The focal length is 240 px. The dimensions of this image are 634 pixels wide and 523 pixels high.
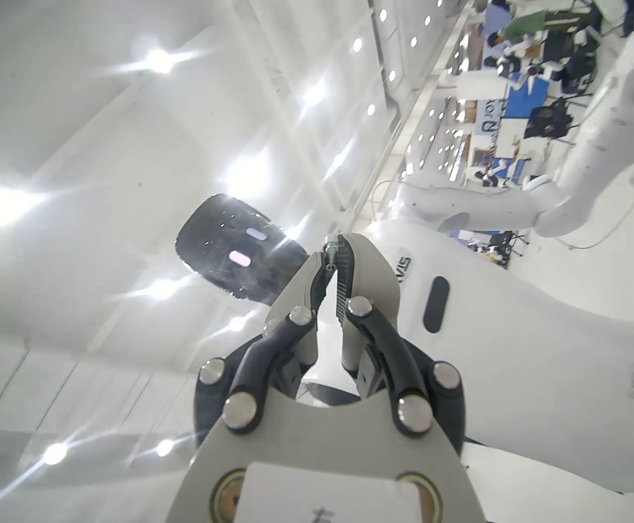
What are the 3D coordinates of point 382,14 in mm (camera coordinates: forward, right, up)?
(3795, 976, 3946)

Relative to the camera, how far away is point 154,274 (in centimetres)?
308.5

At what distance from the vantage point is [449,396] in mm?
64

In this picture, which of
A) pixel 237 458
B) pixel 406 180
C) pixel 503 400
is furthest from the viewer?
pixel 406 180

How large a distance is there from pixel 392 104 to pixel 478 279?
18.814 feet

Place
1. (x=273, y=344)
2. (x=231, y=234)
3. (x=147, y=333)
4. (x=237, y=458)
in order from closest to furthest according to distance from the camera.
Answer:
(x=237, y=458), (x=273, y=344), (x=231, y=234), (x=147, y=333)

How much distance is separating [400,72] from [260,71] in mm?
3175

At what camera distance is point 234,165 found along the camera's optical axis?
329.8 cm

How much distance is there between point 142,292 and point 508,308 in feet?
12.792

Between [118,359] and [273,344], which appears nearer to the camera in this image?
[273,344]

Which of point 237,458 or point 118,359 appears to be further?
point 118,359

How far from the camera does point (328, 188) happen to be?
4.669 meters

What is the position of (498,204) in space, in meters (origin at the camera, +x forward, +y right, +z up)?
(0.443, 0.330, 0.082)

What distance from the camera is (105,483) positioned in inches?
111.21

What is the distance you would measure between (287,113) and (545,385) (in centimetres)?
399.2

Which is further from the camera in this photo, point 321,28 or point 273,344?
point 321,28

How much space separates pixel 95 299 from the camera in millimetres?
2724

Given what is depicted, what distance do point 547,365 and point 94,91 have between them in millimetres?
3570

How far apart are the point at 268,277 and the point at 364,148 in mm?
5115

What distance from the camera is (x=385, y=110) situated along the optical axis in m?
4.876

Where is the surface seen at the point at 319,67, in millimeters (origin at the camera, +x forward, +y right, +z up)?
(3494, -73, 2738)

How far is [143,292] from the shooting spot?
121.04 inches

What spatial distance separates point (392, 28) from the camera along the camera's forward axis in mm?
4071
